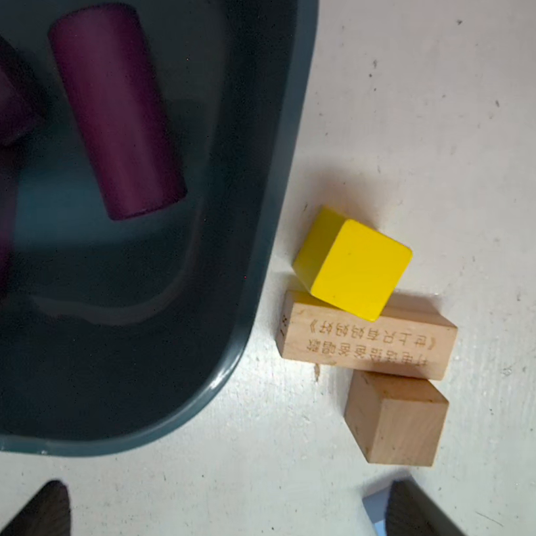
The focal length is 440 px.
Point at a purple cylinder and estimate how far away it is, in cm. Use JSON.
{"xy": [96, 37], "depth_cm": 13.5}
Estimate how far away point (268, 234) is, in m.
0.119
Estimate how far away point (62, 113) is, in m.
0.165
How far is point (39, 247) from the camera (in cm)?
17.6
